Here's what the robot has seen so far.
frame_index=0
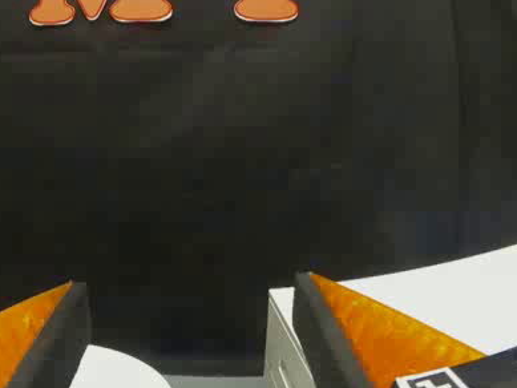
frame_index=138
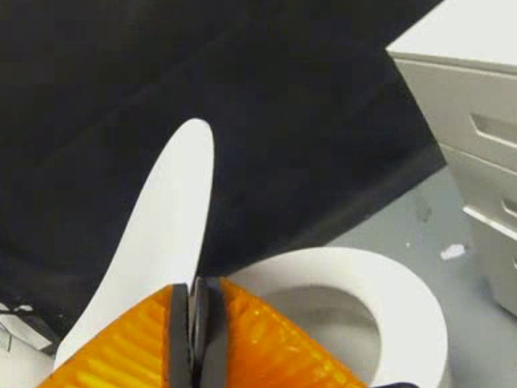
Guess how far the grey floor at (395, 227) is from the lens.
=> roughly 1.018 m
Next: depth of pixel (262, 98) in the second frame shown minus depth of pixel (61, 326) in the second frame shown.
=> roughly -0.354 m
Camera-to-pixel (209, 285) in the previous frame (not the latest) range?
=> roughly 1.188 m
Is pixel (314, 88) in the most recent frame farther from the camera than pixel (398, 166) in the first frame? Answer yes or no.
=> no
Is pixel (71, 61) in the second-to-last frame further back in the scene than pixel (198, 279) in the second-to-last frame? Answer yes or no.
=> no
